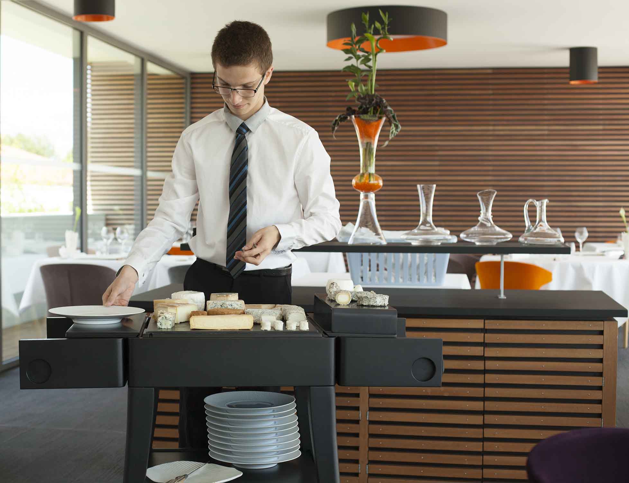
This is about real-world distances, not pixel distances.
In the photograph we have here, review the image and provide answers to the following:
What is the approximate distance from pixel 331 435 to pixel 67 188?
526 centimetres

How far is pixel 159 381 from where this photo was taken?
4.62ft

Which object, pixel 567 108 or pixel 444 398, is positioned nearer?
pixel 444 398

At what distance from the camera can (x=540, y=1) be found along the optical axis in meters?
5.66

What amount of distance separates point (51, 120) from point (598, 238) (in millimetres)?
6664

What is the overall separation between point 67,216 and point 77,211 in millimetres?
131

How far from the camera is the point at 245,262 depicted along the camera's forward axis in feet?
6.56

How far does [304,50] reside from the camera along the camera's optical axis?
7.75 metres

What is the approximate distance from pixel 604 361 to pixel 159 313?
6.11 feet

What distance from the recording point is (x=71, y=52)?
20.2ft

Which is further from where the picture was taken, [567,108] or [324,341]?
[567,108]

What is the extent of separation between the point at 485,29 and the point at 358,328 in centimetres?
593

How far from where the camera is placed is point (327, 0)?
5734 mm

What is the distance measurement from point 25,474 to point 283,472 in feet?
6.50

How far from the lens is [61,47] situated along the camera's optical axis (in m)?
6.00

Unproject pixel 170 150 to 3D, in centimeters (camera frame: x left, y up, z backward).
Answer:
(185, 117, -862)

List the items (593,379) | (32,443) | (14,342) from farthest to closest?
1. (14,342)
2. (32,443)
3. (593,379)

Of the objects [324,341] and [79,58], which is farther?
[79,58]

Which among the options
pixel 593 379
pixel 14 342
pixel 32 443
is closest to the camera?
pixel 593 379

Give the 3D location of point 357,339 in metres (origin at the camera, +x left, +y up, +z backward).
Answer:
(-0.09, -0.21, -1.44)

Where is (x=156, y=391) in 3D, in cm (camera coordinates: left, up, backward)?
(36, -34, -151)

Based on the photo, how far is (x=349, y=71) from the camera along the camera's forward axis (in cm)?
280

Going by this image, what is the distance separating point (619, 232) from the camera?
8.48m
